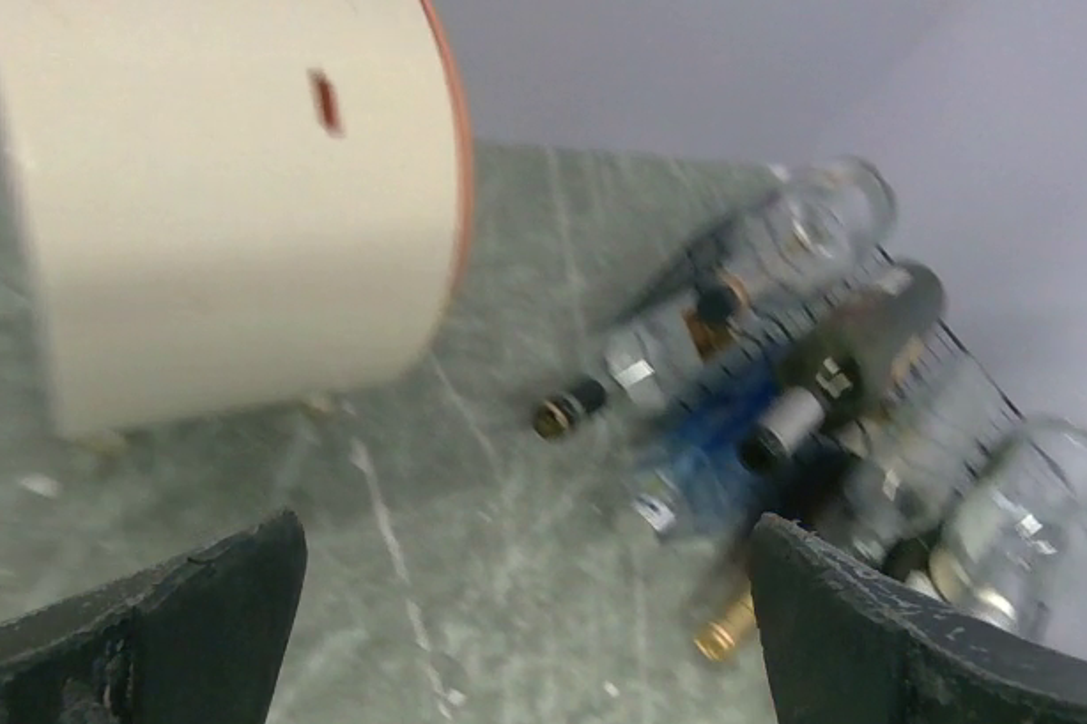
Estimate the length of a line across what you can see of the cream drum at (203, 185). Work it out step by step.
Actual size ≈ 17.0 cm
Opposite edges: (20, 219), (467, 137)
Size in the image = sqrt((467 - 20)^2 + (219 - 137)^2) = 454 px
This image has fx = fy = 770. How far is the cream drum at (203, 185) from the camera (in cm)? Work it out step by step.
Distance from the camera = focal length * actual size / size in the image = 770 * 17.0 / 454 = 28.8 cm
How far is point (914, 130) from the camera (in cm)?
83.5
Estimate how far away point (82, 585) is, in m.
0.396
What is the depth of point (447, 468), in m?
0.530
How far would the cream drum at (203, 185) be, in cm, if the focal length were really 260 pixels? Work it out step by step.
Distance from the camera = focal length * actual size / size in the image = 260 * 17.0 / 454 = 9.7 cm
